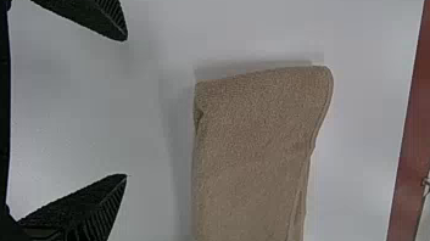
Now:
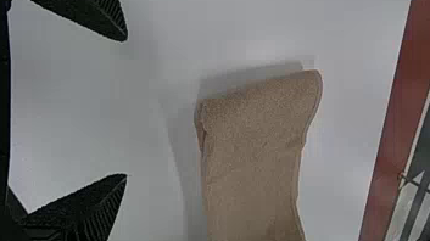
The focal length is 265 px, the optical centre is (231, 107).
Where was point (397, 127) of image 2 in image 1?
[417, 130]
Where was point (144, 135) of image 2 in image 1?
[140, 137]
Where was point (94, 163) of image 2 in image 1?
[86, 168]
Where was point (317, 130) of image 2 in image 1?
[332, 130]
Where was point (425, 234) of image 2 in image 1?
out of view
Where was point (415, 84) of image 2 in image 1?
out of view
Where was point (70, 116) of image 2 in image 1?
[56, 115]
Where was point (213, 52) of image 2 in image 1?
[212, 44]
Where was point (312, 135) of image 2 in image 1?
[327, 135]
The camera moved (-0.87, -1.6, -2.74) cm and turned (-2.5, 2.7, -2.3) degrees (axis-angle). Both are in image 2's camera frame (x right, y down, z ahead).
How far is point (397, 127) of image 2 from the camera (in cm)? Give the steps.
In image 1: (417, 130)
Lens distortion: small
With the camera's turn undone = (417, 130) rotated by (2.5, -2.7, 2.3) degrees = (398, 125)
Shift in y = 125 - 127 = -2 px, too small to triangulate
Depth by eye ≈ 259.7 cm
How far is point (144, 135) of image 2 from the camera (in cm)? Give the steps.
In image 1: (140, 137)
Lens distortion: small
With the camera's turn undone = (140, 137) rotated by (2.5, -2.7, 2.3) degrees = (125, 122)
Shift in x = 125 - 144 = -19 px
Pixels from centre = 125 - 231 = -106 px
Depth = (focal length * move right - pixels from centre * move ahead) / shift = (265 * (-0.87) - (-106) * (-2.74)) / (-19) = (-230.55 - 290.44) / (-19) = -520.99 / (-19) = 27.4 cm
